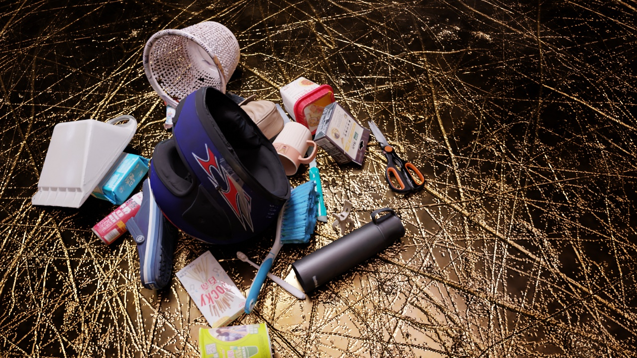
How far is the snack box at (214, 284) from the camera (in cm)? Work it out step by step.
Edges: (192, 261), (235, 319)
True size across the view ≈ 14.9 cm
Apparent size = √((235 − 192)² + (319 − 261)²) = 72 px
Focal length ≈ 460 px
Depth = focal length × true size / apparent size = 460 × 14.9 / 72 = 95.2 cm
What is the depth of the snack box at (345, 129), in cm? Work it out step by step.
Edges: (321, 117), (364, 156)
True size across the view ≈ 14.0 cm
Apparent size = √((364 − 321)² + (156 − 117)²) = 58 px
Depth = focal length × true size / apparent size = 460 × 14.0 / 58 = 111.0 cm
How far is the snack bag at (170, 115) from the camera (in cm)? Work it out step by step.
Edges: (166, 101), (165, 129)
True size across the view ≈ 7.4 cm
Apparent size = √((166 − 165)² + (129 − 101)²) = 28 px
Depth = focal length × true size / apparent size = 460 × 7.4 / 28 = 121.6 cm
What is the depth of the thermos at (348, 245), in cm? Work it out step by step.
Edges: (298, 282), (399, 218)
True size across the view ≈ 24.8 cm
Apparent size = √((399 − 298)² + (282 − 218)²) = 120 px
Depth = focal length × true size / apparent size = 460 × 24.8 / 120 = 95.1 cm
